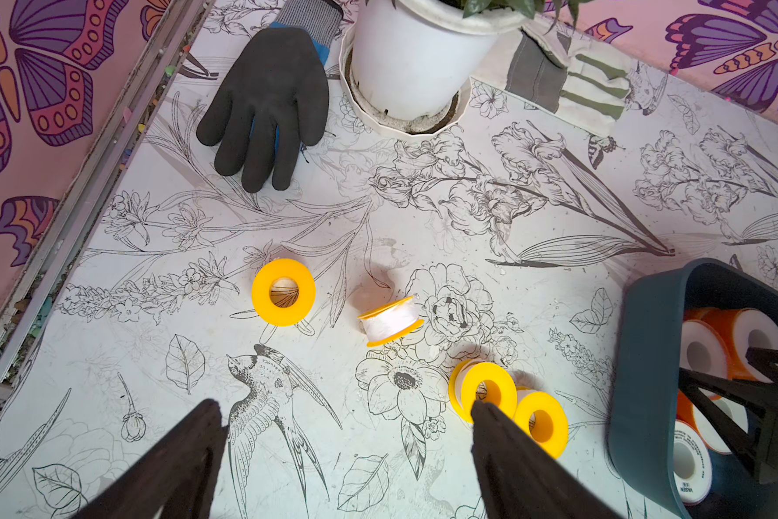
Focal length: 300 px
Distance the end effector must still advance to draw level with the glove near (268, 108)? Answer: 27.6cm.
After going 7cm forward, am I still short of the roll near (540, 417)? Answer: Yes.
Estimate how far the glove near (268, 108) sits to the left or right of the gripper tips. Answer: Left by 8.5cm.
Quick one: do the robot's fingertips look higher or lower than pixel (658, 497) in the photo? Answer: Higher.
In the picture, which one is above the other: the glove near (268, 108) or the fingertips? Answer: The glove near (268, 108).
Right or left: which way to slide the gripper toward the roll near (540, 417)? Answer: Right.
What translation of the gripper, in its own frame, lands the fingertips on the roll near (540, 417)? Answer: Right by 19.3cm, down by 18.8cm, forward by 13.3cm.
